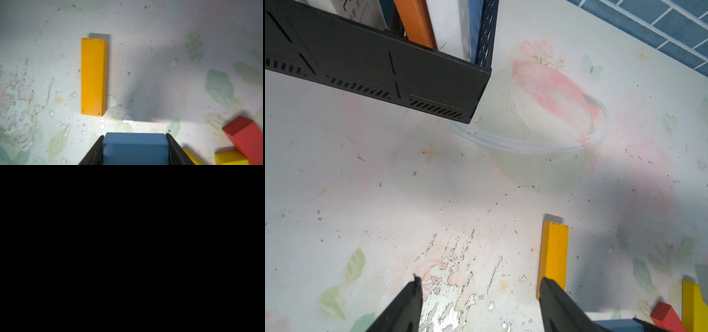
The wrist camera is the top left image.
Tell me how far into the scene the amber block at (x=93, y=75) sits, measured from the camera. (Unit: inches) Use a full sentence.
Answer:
The distance from the camera to the amber block at (x=93, y=75) is 4.5 inches.
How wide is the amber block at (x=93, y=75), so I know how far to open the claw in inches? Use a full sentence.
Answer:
The physical width of the amber block at (x=93, y=75) comes out to 1.2 inches.
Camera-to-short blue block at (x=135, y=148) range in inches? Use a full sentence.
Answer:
The short blue block at (x=135, y=148) has a depth from the camera of 2.9 inches.
